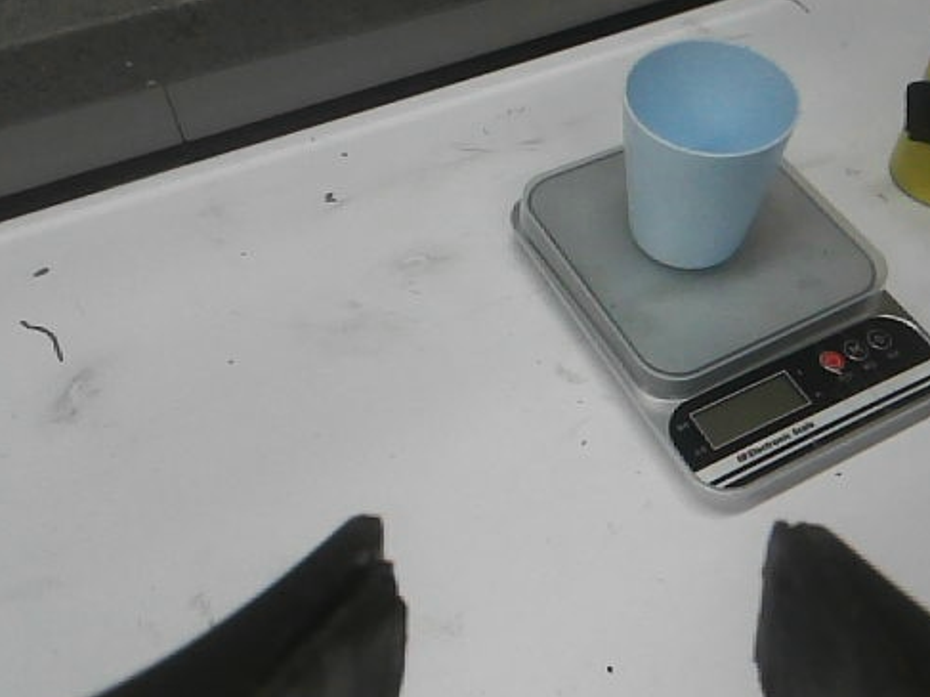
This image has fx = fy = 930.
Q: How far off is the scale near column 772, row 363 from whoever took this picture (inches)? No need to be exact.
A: 17 inches
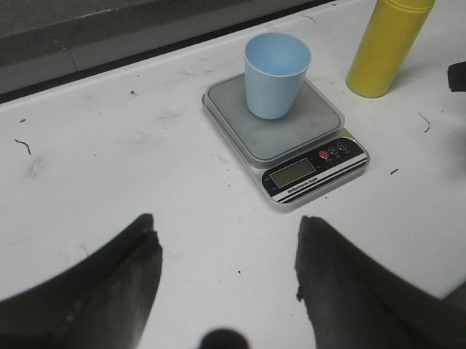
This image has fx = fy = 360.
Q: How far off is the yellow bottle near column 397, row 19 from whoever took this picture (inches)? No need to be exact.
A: 17 inches
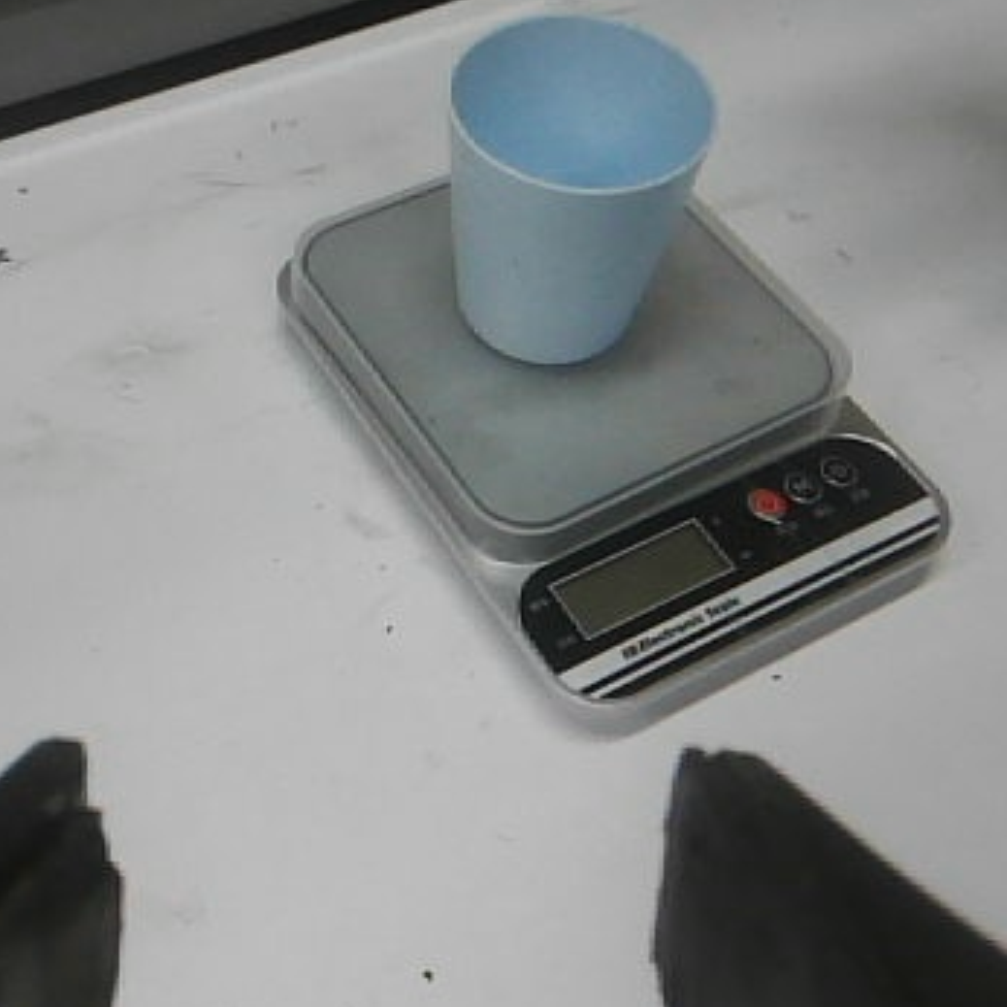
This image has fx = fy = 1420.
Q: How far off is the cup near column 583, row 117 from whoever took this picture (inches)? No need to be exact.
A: 17 inches
